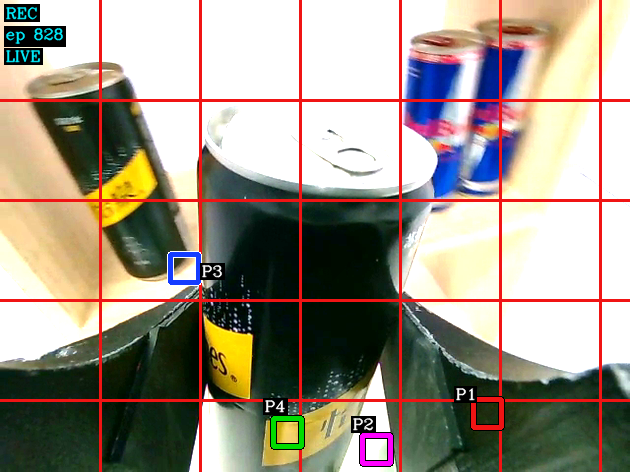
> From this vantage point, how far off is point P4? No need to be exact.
11 centimeters
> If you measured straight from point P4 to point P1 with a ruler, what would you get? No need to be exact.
7 centimeters
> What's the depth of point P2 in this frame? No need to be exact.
39 centimeters
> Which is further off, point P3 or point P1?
point P3
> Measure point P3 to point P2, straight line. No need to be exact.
27 centimeters
